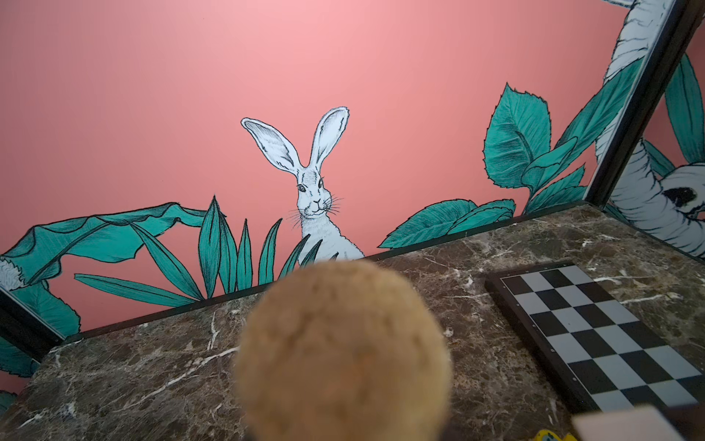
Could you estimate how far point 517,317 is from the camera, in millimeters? 347 millimetres.
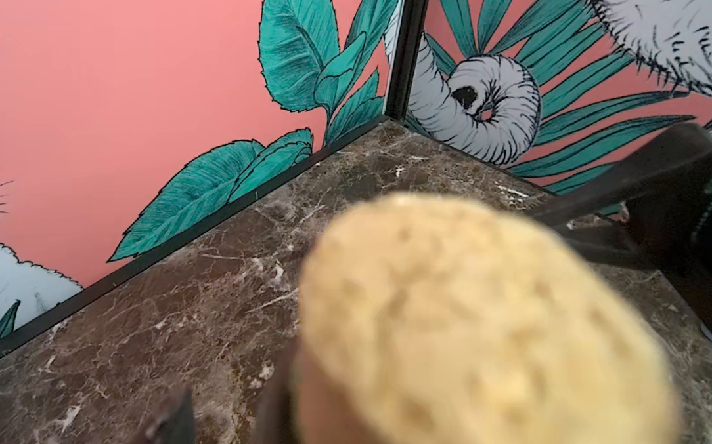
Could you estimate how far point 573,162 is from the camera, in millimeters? 703 millimetres.
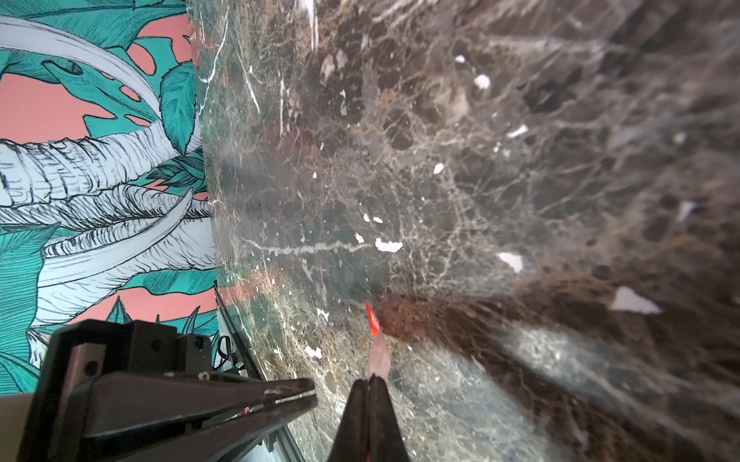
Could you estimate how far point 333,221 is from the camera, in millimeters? 165 millimetres.
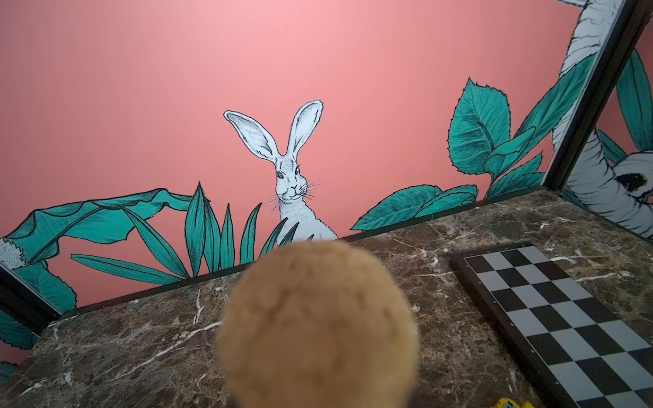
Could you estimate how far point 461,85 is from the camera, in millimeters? 441 millimetres.
